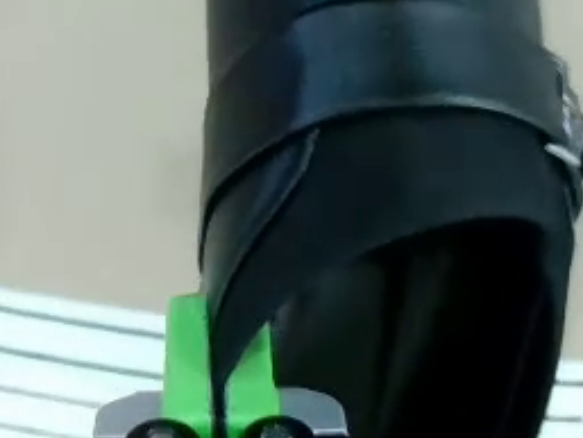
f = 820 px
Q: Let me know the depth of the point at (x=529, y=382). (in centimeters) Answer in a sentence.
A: From the lens, the point at (x=529, y=382) is about 15.0 cm away.
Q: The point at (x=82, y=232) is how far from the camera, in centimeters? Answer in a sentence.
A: From the viewpoint of this photo, the point at (x=82, y=232) is 36.8 cm away.
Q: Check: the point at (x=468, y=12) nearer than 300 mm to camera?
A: yes
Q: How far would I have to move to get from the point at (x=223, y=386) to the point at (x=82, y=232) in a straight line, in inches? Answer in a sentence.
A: The vector from the point at (x=223, y=386) to the point at (x=82, y=232) has a length of 10.3 in.
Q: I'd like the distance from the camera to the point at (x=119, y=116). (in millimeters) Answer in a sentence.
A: Along the camera's viewing axis, the point at (x=119, y=116) is 355 mm out.
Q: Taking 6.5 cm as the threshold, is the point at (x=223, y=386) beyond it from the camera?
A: yes
